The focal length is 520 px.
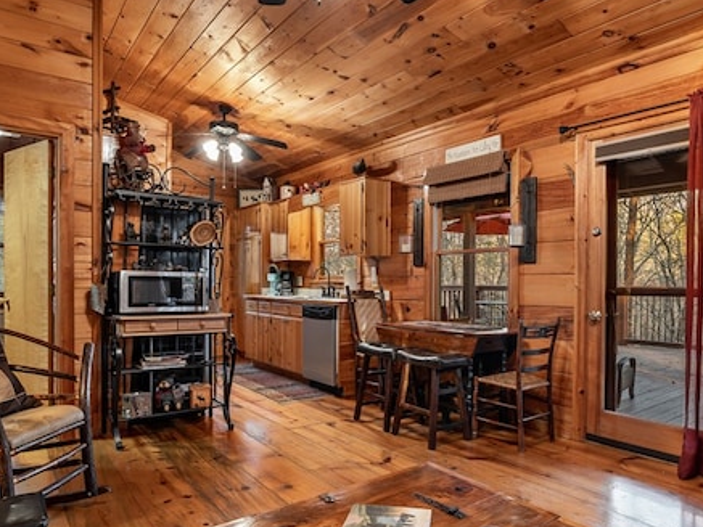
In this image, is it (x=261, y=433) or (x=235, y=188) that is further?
(x=235, y=188)

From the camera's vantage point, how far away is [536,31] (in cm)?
319

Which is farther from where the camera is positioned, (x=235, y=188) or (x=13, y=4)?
(x=235, y=188)

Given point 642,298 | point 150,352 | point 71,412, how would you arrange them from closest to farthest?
point 71,412, point 642,298, point 150,352

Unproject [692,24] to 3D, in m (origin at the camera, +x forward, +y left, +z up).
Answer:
(2.81, -1.94, 1.36)

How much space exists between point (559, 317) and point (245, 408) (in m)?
2.75

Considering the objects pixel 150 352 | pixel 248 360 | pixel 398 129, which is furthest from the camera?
pixel 248 360

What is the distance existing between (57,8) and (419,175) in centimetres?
299

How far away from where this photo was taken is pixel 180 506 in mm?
2607

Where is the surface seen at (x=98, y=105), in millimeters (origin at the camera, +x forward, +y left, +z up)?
(3786, 1740, 1097)

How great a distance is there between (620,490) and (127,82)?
5274mm

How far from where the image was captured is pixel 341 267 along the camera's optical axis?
6.15 meters

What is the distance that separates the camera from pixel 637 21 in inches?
114

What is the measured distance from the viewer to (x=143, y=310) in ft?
12.8

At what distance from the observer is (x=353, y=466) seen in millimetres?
3095

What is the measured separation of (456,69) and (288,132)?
236cm

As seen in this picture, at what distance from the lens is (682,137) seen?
295 cm

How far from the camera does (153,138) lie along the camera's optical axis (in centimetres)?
582

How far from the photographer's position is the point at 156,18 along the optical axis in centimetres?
395

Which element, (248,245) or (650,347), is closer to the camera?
(650,347)

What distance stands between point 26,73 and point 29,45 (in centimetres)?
18

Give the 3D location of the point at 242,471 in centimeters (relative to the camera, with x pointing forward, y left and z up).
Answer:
(306, 63, -123)

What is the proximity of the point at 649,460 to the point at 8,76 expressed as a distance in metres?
4.67
